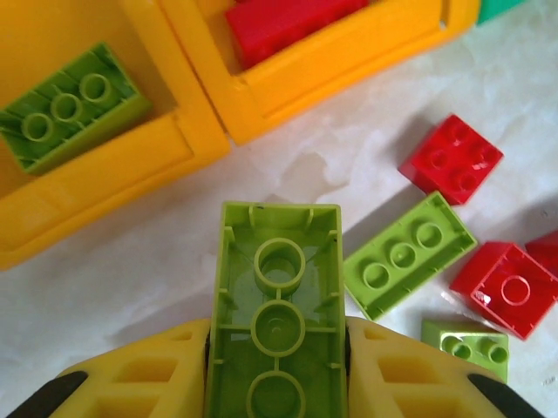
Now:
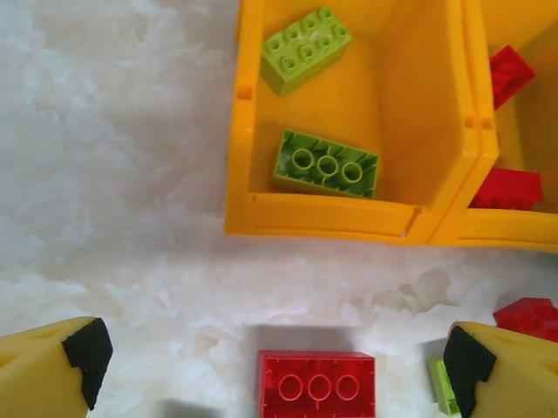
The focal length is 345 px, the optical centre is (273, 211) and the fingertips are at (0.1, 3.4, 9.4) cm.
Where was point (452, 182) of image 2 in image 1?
[168, 59]
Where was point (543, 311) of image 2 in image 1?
[447, 135]
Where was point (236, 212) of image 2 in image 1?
out of view
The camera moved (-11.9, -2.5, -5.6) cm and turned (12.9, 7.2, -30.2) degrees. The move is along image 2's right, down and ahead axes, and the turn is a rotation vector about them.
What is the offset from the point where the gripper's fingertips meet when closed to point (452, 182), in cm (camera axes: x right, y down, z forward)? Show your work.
Same point in image 1: (168, 59)
Lens distortion: small
With the camera's turn undone = (168, 59) rotated by (-12.9, -7.2, 30.2) degrees = (200, 98)
Parallax in x = 200 - 452 = -252 px
Pixels from centre = 200 - 273 = -73 px
Depth = (focal length · move right - pixels from centre · move ahead) / parallax = (345 · (-11.9) - (-73) · (-5.6)) / (-252) = (-4105.5 - 408.8) / (-252) = -4514.3 / (-252) = 17.9 cm
Right of the camera = (x - centre x) · depth / focal length = (452 - 273) · 17.9 / 345 = 9.3 cm
Down from the camera = (y - centre y) · depth / focal length = (182 - 211) · 17.9 / 345 = -1.5 cm
From the fingertips = (right, down, depth) - fingertips = (9.3, -1.5, 17.9) - (0.1, 3.4, 9.4) = (9.2, -4.9, 8.5) cm
Between the fingers? no
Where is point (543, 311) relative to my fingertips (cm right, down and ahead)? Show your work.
Same point in image 1: (447, 135)
Lens distortion: small
With the camera's turn undone = (447, 135) rotated by (-12.9, -7.2, 30.2) degrees = (392, 294)
Parallax in x = 392 - 543 = -151 px
Pixels from centre = 392 - 273 = 119 px
Depth = (focal length · move right - pixels from centre · move ahead) / parallax = (345 · (-11.9) - 119 · (-5.6)) / (-151) = (-4105.5 - (-666.4)) / (-151) = -3439.1 / (-151) = 22.8 cm
Right of the camera ≈ 18.2 cm
Down from the camera ≈ 6.7 cm
From the fingertips = (right, down, depth) - fingertips = (18.2, 6.7, 22.8) - (0.1, 3.4, 9.4) = (18.1, 3.3, 13.4) cm
Between the fingers? no
